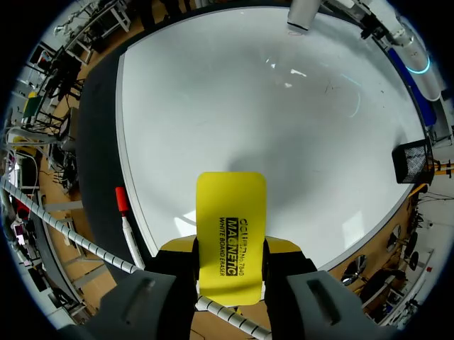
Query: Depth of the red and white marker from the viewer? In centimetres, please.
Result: 18.2 cm
